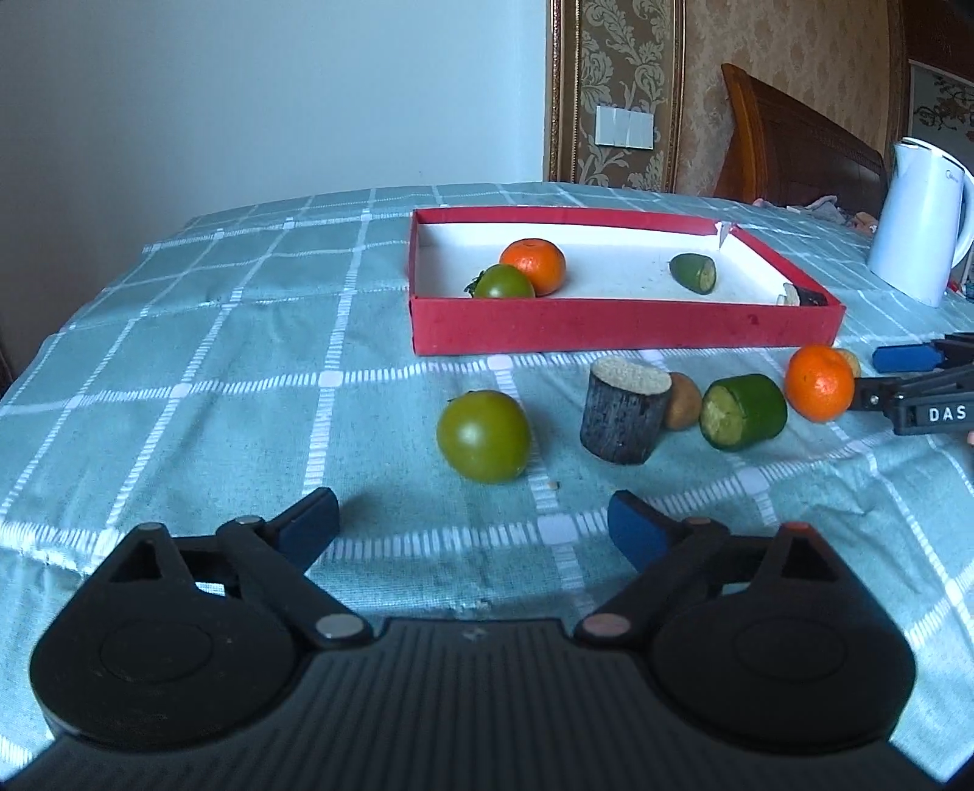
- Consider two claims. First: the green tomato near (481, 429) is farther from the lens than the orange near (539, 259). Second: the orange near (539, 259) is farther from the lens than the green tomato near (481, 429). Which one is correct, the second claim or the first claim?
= the second claim
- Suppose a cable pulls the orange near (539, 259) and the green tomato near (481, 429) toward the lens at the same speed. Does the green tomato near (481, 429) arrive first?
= yes
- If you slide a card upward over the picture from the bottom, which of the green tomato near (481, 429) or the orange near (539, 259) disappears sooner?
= the green tomato
